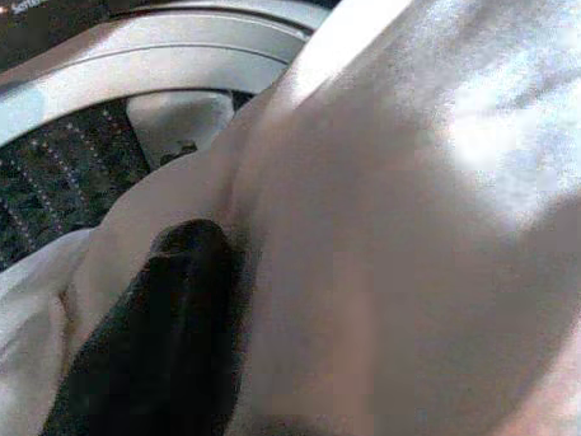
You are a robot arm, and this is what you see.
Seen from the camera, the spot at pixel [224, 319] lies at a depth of 73mm.
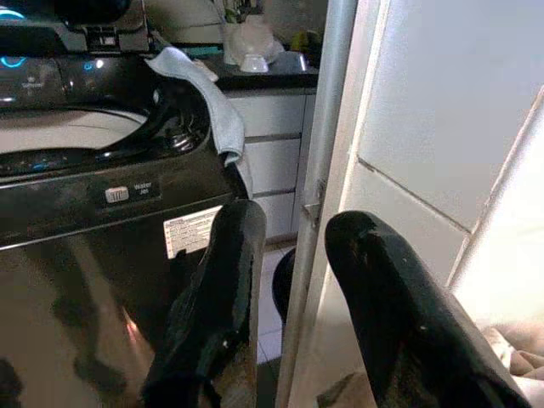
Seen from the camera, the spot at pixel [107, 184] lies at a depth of 313mm.
